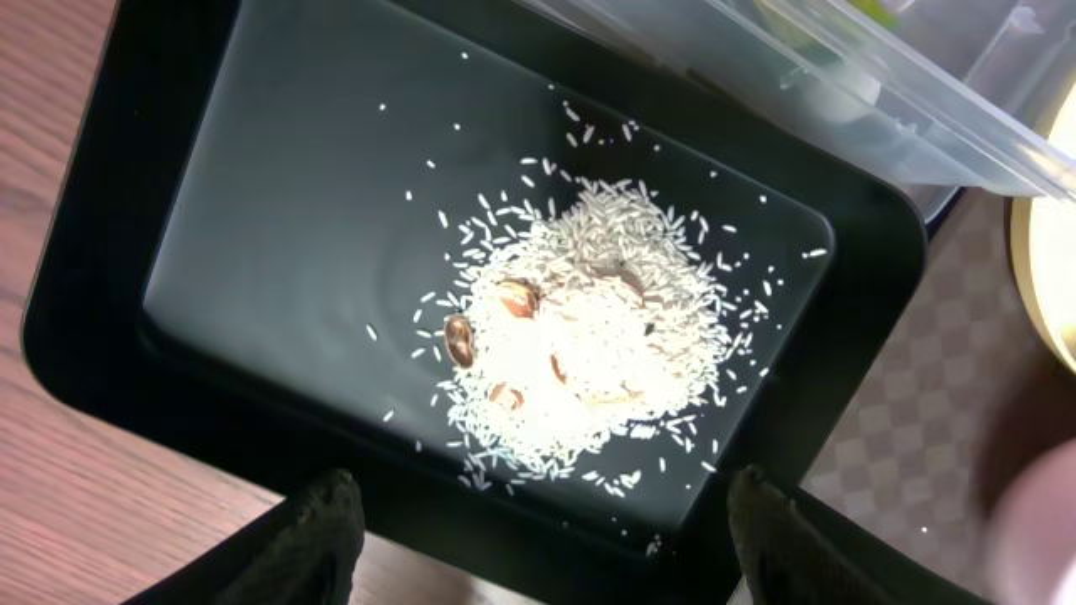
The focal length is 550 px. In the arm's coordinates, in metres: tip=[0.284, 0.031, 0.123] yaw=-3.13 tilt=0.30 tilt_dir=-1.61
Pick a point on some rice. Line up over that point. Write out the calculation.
Rice: at (579, 343)
Where the gripper would land: (534, 338)
Error right in the picture ≈ 0.018 m
Error up in the picture ≈ 0.000 m
Picture right, in the arm's axes = (cos(yaw), sin(yaw)) = (cos(-3.13), sin(-3.13)) = (-1.000, -0.012)
Picture up, in the arm's axes = (-sin(yaw), cos(yaw)) = (0.012, -1.000)
Move = error right × picture right + error up × picture up = 0.018 × (-1.000, -0.012) + 0.000 × (0.012, -1.000) = (-0.018, 0.000) m
New position = tip + move = (0.284, 0.031) + (-0.018, 0.000) = (0.266, 0.031) m
Length of the move = √((-0.018)² + 0.000²) = 0.018 m
Already lined up (within 0.02 m)? 0.018 < 0.02, so yes
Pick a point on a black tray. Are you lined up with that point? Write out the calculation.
Black tray: at (101, 252)
Where the gripper would land: (534, 338)
Error right in the picture ≈ -0.160 m
Error up in the picture ≈ 0.033 m
Picture right, in the arm's axes = (cos(yaw), sin(yaw)) = (cos(-3.13), sin(-3.13)) = (-1.000, -0.012)
Picture up, in the arm's axes = (-sin(yaw), cos(yaw)) = (0.012, -1.000)
Move = error right × picture right + error up × picture up = -0.160 × (-1.000, -0.012) + 0.033 × (0.012, -1.000) = (0.160, -0.031) m
New position = tip + move = (0.284, 0.031) + (0.160, -0.031) = (0.444, 0.000) m
Length of the move = √(0.160² + (-0.031)²) = 0.163 m
Lined up (within 0.02 m)? 0.163 ≥ 0.02, so no
